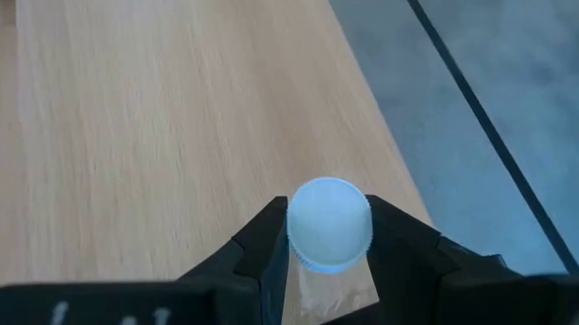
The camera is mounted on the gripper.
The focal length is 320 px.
Operator: Camera-to-white vial at [328, 225] range?
Robot: Roughly 95 millimeters from the viewpoint.
Operator: What is the true 3D distance from the spot at [269, 24] to the white vial at [328, 225]?
Robot: Around 168 millimeters.
Operator: I wonder if the spot at [382, 155] is further away from the camera than the spot at [323, 205]. (yes/no)
Robot: yes
Operator: Can you tell how far the spot at [284, 8] is from the camera?
Robot: About 225 millimeters.
Operator: Estimate how far from the lens the spot at [48, 26] is.
Robot: Roughly 184 millimeters.
